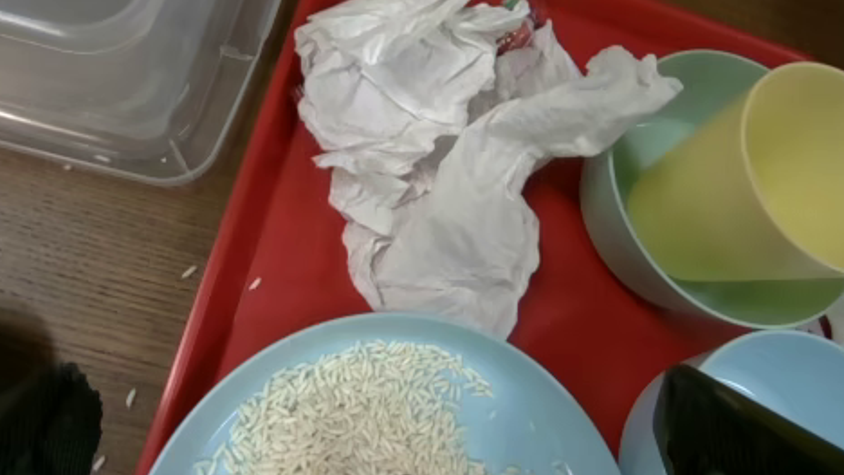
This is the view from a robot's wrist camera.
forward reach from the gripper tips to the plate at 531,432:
0.094 m
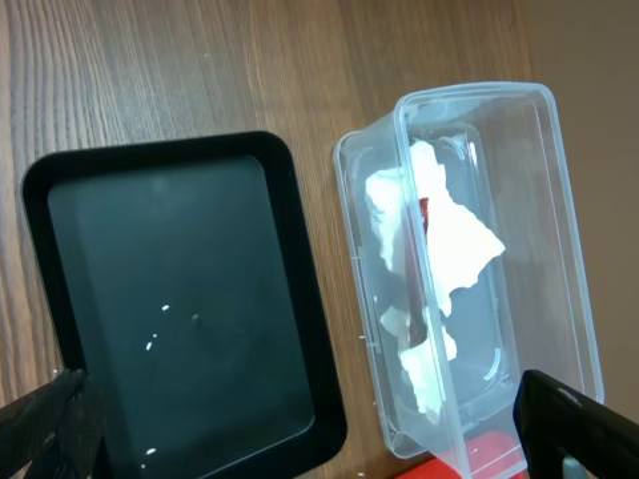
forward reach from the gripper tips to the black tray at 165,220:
0.240 m
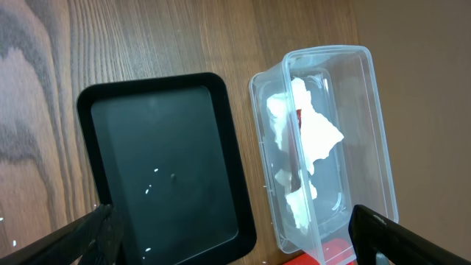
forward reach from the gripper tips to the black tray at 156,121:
0.240 m
